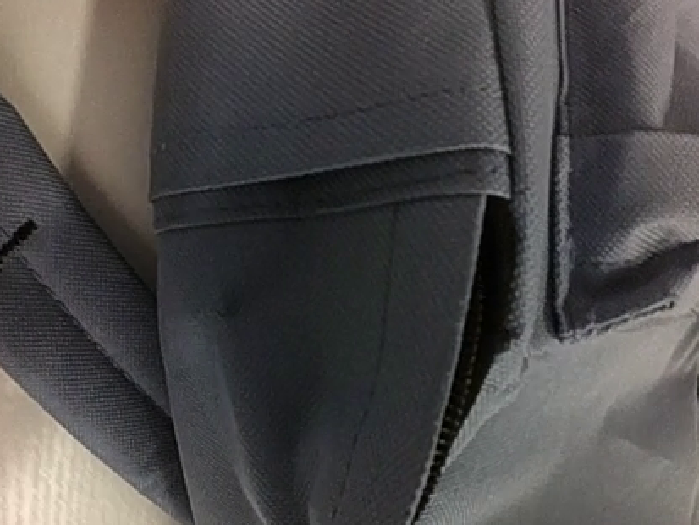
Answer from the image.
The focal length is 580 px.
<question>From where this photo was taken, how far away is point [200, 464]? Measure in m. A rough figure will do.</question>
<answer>Somewhere near 0.12 m.</answer>
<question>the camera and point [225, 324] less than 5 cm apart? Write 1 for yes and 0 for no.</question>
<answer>0</answer>
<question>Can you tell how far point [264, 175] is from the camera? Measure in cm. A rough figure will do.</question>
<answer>Close to 11 cm.</answer>
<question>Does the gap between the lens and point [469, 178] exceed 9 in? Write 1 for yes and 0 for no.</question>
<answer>0</answer>
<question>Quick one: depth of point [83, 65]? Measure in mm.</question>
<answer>The depth is 145 mm.</answer>
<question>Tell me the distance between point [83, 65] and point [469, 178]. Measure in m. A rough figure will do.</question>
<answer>The distance is about 0.12 m.</answer>
